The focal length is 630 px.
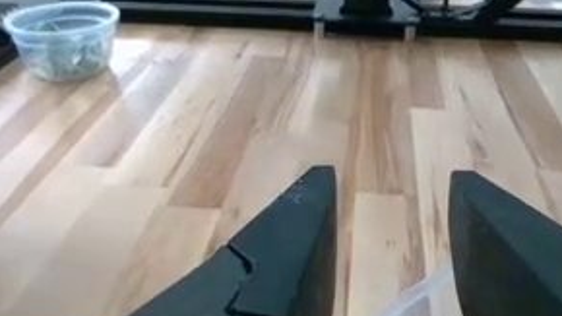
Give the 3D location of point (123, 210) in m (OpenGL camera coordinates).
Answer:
(-0.103, -0.034, -0.435)

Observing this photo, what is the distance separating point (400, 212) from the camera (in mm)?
425

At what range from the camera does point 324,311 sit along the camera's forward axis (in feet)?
0.299

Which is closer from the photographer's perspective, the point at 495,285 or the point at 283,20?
the point at 495,285

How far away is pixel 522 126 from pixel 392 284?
237mm

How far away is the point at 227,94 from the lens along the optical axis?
0.589m

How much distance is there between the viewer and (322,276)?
85 millimetres

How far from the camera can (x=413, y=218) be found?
41.8 centimetres

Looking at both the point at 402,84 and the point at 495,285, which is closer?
the point at 495,285

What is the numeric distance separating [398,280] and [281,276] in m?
0.311

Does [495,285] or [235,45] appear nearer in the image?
[495,285]

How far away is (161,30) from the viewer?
29.49 inches

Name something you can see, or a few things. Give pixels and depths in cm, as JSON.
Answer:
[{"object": "table", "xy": [359, 109], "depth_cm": 56.1}]

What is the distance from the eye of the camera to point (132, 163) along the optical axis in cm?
48.5

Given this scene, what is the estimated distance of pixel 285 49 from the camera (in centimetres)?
68.9

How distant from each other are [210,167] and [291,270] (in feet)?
1.350

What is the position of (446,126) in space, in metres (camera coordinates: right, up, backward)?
(0.143, 0.027, -0.528)

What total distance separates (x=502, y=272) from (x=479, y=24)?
68.3 centimetres
